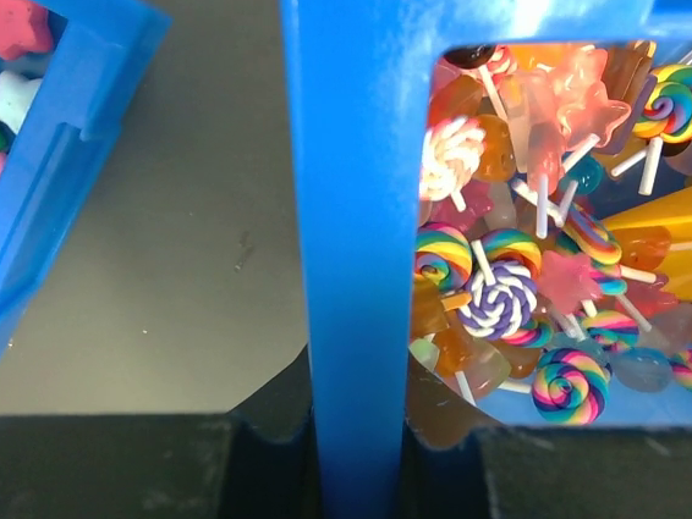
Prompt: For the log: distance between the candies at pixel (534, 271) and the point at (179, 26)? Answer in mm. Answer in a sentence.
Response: Taking depth into account, the candies at pixel (534, 271) and the point at (179, 26) are 155 millimetres apart.

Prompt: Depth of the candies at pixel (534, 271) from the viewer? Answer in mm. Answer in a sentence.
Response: Seen from the camera, the candies at pixel (534, 271) lies at a depth of 158 millimetres.

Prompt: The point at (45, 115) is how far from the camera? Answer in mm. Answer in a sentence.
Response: Measured from the camera, the point at (45, 115) is 133 millimetres away.

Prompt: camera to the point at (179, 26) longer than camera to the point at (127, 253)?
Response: no

